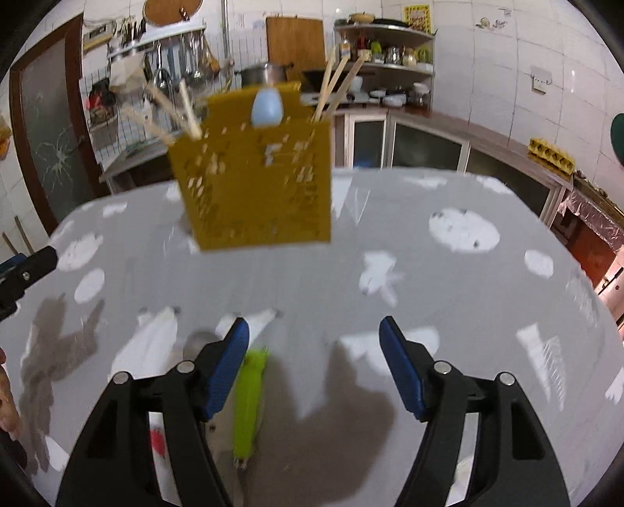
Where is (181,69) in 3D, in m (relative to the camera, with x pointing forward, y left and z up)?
(0.910, 0.760, 1.079)

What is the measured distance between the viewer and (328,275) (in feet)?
0.738

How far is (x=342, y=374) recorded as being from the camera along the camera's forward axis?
0.505ft

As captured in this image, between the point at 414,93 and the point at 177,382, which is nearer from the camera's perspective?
the point at 177,382

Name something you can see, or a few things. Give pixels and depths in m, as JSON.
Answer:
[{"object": "green utensil", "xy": [249, 401], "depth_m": 0.131}, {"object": "yellow holder", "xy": [254, 175], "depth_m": 0.209}]

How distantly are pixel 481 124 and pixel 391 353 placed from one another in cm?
183.1

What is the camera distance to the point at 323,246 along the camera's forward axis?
0.845 feet

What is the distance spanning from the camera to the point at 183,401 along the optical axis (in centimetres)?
5.5

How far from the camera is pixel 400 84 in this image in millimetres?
1489

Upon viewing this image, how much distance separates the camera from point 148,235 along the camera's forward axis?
286 millimetres

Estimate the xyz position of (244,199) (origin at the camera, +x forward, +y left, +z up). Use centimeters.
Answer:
(22.4, 6.7, 5.5)

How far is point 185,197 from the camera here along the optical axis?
0.215m

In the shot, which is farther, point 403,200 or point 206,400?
point 403,200

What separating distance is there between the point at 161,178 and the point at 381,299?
1.080 metres

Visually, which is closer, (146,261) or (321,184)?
(321,184)

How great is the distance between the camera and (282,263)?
24.0 cm

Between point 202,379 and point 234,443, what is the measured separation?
0.288ft

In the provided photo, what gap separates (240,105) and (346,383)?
28.8cm
